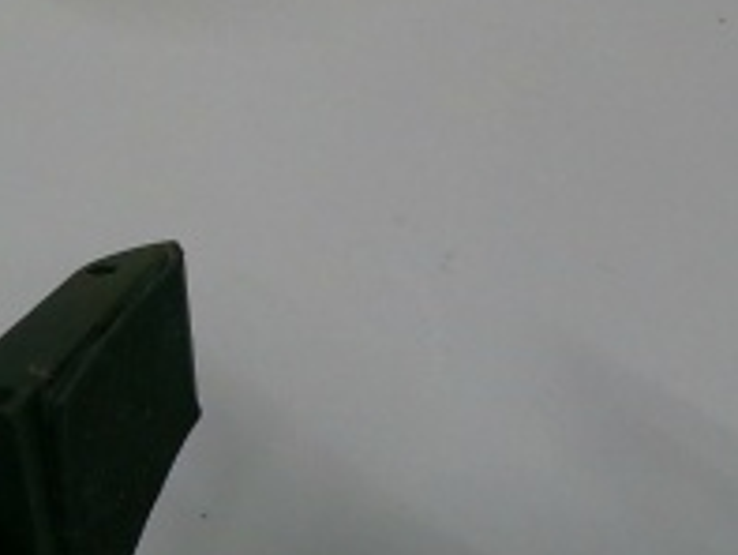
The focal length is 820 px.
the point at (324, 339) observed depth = 15 cm.
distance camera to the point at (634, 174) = 20 cm.
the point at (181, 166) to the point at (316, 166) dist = 3 cm.
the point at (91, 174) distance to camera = 17 cm.
